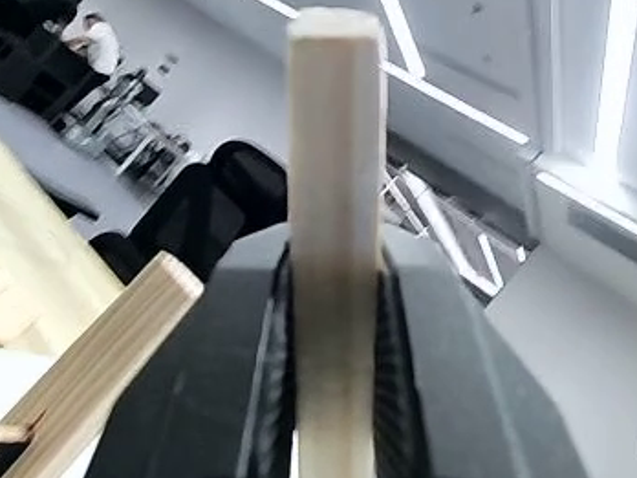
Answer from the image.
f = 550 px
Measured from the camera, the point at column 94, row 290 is 38 inches away.
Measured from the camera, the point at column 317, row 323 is 3 inches away.
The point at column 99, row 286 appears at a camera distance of 39 inches.
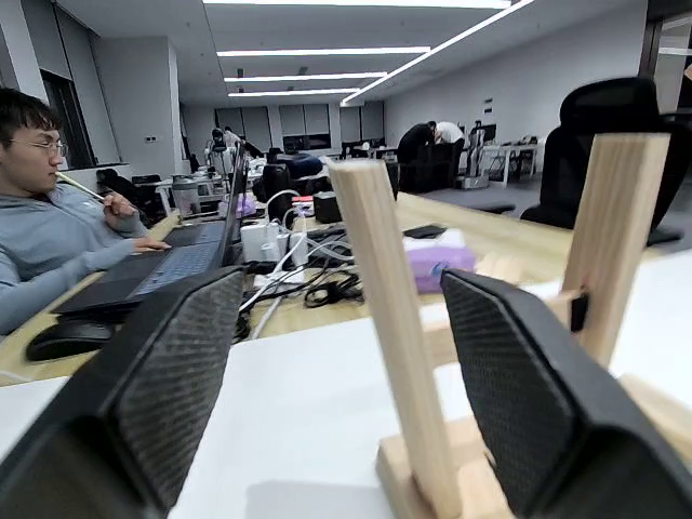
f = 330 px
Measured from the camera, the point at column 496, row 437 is 3 inches away.
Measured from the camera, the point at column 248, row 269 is 27 inches away.
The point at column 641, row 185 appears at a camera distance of 7 inches.
